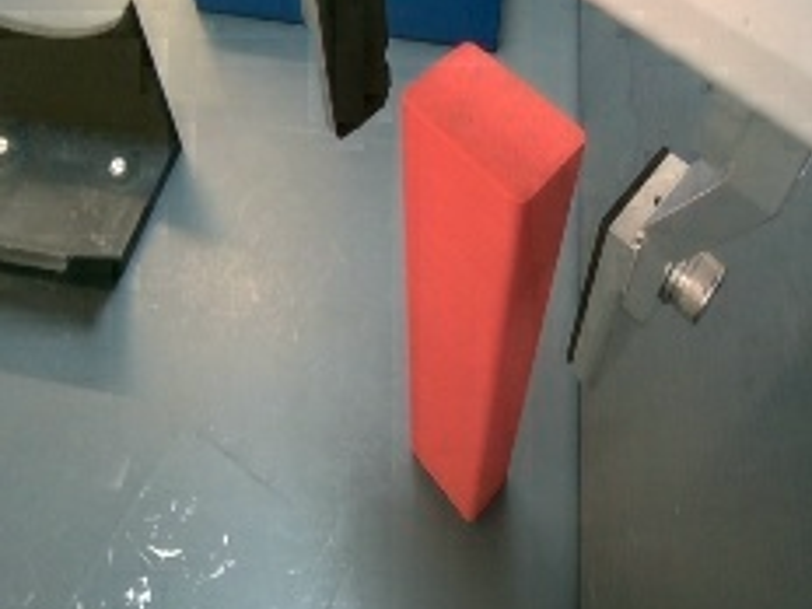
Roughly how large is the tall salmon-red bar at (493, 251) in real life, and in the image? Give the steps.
Actual span ≈ 14.8 cm
Endpoints: (493, 57), (493, 498)
Span in pixels = 498 - 57 = 441 px
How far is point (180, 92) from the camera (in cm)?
36.6
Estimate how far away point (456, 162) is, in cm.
12.9
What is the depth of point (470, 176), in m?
0.127
